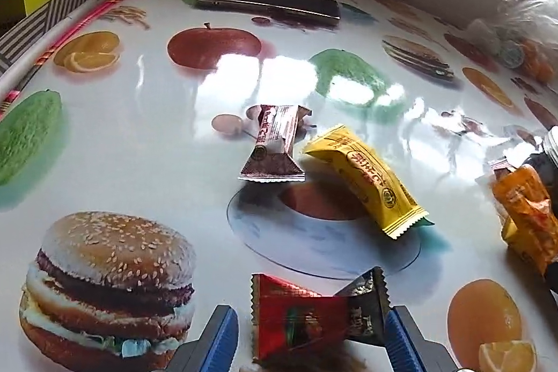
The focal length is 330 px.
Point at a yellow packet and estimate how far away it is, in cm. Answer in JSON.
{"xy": [367, 181], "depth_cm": 17.9}
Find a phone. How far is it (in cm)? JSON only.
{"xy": [268, 4], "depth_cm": 30.3}
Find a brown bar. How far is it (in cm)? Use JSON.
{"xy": [276, 140], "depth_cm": 17.8}
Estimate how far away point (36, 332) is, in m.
0.112
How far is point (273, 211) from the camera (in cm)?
17.7
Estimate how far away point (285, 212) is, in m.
0.178
